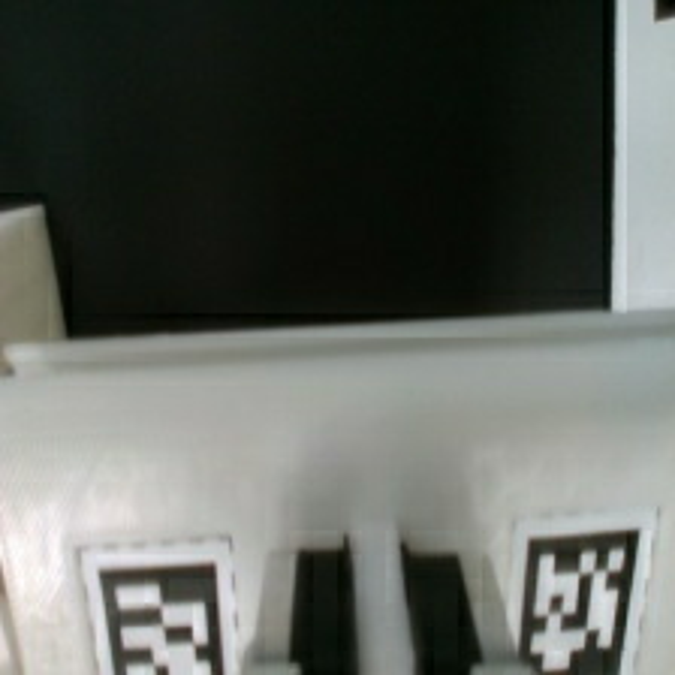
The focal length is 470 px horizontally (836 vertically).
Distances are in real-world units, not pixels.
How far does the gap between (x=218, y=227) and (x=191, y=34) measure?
3.0cm

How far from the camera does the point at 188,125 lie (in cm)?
13.4

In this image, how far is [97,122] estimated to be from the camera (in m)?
0.133

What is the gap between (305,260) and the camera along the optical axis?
0.143 m

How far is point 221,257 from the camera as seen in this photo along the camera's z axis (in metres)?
0.141

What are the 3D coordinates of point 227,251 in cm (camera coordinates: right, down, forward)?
(-3.4, -1.3, 14.1)

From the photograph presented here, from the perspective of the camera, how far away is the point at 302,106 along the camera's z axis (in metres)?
0.135

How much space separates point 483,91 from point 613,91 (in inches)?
1.49

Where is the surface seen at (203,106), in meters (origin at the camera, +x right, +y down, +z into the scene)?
(-0.039, -0.036, 0.134)

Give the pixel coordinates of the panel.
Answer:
[332,423]

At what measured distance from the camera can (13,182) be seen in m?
0.135

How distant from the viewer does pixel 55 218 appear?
5.40 inches

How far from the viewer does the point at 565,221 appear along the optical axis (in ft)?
0.473

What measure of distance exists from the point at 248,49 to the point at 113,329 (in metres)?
0.063

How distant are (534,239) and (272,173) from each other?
8.0cm
